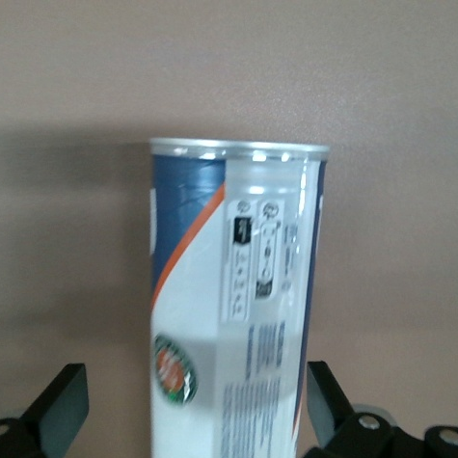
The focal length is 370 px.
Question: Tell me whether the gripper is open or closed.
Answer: The gripper is open, with its two black jaws spread wide apart.

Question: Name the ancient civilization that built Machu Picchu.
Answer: Machu Picchu was built by the Inca.

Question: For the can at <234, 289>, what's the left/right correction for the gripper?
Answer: right 1.5 cm

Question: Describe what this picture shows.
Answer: A mostly white cylindrical can with dark blue and orange markings and a round green-edged emblem appears against a plain beige-brown background, with a black gripper jaw on either side at the bottom.

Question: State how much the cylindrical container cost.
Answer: I can't tell its price from the photo.

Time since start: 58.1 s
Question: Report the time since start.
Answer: 58.1 s

